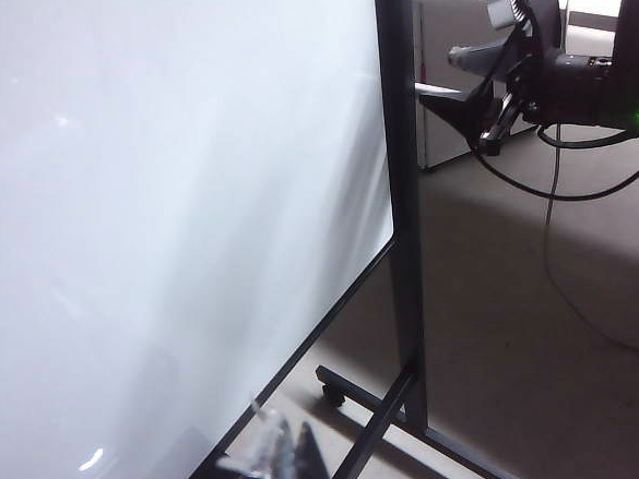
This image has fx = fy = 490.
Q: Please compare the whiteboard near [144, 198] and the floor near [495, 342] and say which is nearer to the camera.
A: The whiteboard
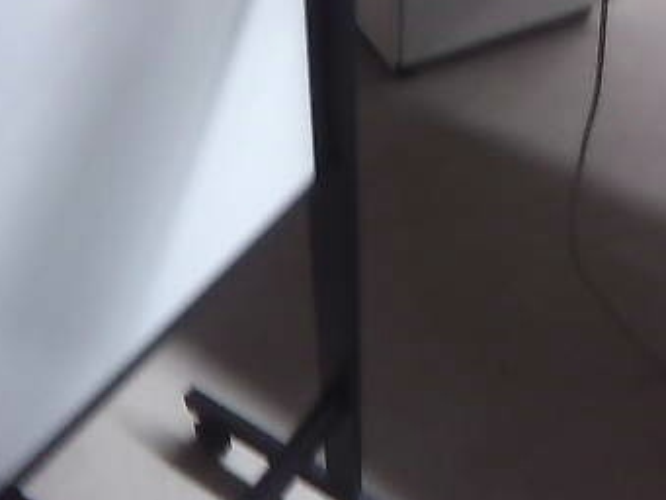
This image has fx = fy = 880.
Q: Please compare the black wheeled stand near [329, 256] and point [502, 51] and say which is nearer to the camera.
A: The black wheeled stand near [329, 256]
